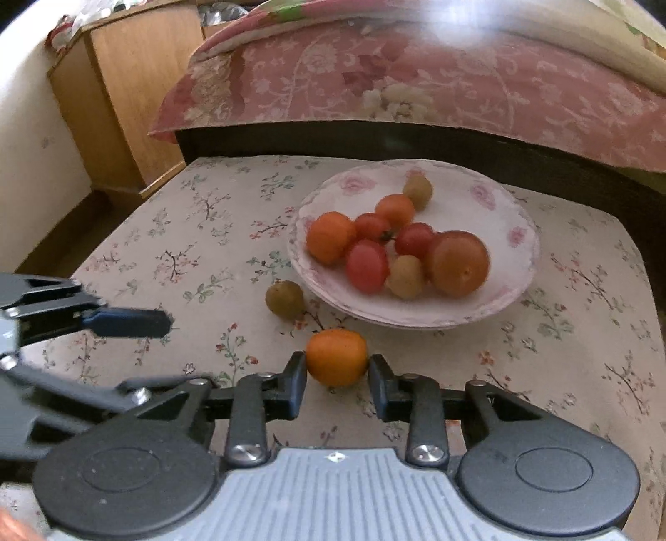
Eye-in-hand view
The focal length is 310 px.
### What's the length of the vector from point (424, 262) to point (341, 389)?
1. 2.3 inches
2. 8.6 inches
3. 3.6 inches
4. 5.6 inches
3. 3.6 inches

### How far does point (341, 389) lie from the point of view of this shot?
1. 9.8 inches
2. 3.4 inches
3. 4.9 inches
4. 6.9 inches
4. 6.9 inches

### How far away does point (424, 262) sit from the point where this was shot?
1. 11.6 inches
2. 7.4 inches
2. 7.4 inches

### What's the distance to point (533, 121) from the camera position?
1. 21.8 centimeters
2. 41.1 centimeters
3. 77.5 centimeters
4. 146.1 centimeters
1. 21.8 centimeters

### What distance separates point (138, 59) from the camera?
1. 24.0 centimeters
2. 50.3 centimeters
2. 50.3 centimeters

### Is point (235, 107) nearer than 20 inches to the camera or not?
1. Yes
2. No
1. Yes

